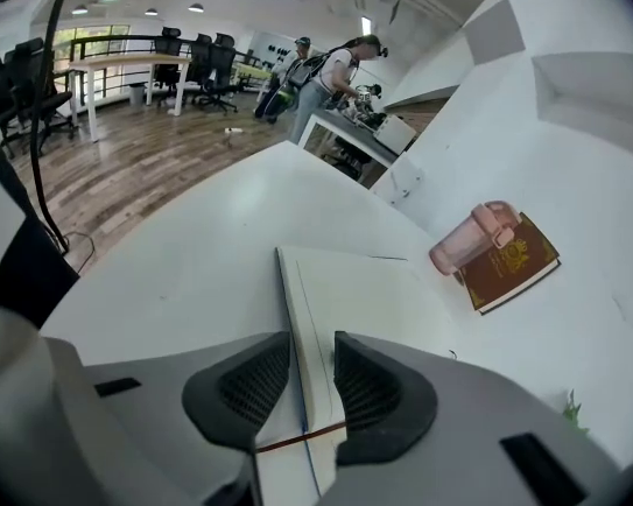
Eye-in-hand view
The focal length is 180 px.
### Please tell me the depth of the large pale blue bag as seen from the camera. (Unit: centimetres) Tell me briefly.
This image doesn't seem to have a large pale blue bag in it.

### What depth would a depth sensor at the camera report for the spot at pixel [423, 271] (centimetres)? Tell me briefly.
Roughly 28.6 cm from the viewpoint.

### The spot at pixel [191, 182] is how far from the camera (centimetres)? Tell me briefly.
That's 106.8 cm.

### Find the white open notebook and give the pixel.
[359, 283]

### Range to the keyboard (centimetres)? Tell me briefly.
I can't see the keyboard here.

